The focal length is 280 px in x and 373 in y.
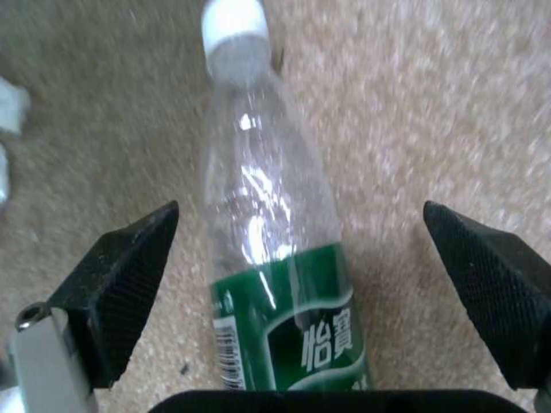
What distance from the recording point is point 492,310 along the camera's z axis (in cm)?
8.3

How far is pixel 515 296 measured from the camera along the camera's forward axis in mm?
75

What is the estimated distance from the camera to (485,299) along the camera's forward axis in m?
0.086

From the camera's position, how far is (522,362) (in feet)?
0.241

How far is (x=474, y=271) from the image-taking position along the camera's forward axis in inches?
3.56
